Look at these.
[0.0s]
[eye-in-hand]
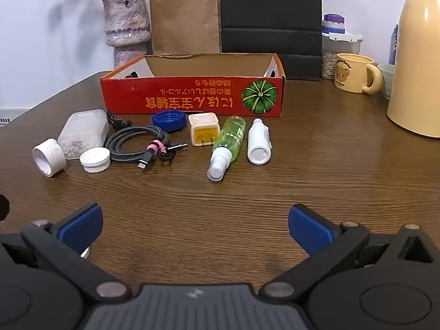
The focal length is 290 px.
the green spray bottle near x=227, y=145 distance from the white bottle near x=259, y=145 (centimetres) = 3.9
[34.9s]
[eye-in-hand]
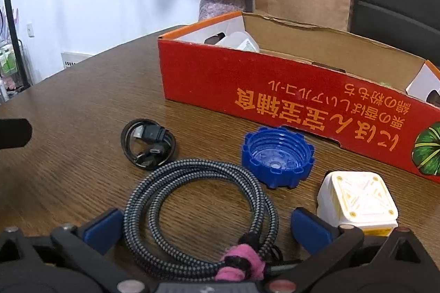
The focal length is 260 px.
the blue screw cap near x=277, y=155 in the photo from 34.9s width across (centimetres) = 5.4
